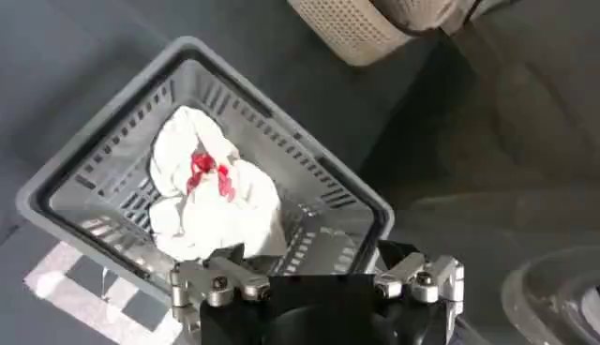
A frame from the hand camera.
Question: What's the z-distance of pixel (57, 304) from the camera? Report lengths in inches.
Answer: 20.8 inches

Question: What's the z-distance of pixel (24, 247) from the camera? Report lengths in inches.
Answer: 20.7 inches

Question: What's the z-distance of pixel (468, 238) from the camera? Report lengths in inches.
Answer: 18.9 inches

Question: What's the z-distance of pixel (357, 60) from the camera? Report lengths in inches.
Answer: 33.3 inches

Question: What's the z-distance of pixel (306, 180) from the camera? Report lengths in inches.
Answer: 23.3 inches

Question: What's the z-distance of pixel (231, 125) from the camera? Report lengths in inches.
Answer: 22.7 inches

